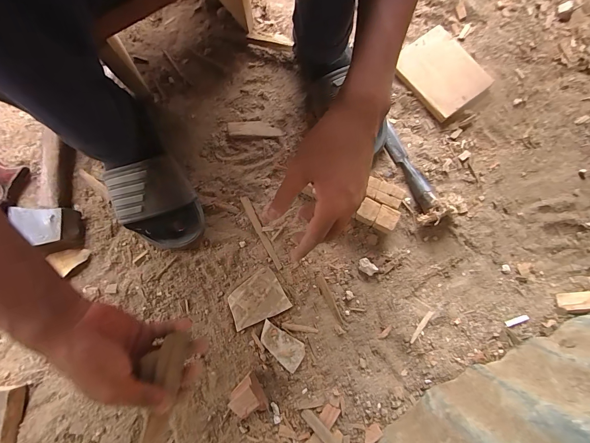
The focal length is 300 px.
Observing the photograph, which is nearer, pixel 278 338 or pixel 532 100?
pixel 278 338

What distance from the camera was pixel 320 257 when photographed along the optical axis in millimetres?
468

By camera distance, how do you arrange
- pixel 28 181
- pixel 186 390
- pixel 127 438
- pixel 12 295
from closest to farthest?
pixel 12 295
pixel 186 390
pixel 127 438
pixel 28 181

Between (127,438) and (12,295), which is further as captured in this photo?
(127,438)

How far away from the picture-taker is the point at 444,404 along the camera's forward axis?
375 millimetres

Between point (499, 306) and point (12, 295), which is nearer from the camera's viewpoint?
point (12, 295)

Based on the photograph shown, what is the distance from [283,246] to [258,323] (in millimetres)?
122

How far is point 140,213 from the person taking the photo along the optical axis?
429 mm

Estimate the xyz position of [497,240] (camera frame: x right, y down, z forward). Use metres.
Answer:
(0.321, 0.029, 0.473)

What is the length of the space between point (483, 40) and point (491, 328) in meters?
0.48

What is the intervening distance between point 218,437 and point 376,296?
30.3 centimetres

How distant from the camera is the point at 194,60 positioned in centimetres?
51.6

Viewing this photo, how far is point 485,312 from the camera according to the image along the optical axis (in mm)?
450

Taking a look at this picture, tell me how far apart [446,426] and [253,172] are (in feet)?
1.41

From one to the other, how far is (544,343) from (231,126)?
556mm

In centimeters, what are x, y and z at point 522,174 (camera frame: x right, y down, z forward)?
(37.2, -7.7, 48.8)

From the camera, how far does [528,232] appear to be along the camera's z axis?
1.570 feet

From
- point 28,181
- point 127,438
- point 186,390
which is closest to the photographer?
point 186,390

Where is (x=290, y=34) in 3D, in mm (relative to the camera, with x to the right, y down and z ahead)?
(-9, -332, 528)

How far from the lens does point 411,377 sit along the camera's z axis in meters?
0.43

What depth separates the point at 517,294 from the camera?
17.67 inches

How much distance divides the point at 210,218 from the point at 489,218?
0.45m

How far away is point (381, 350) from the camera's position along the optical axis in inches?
17.19
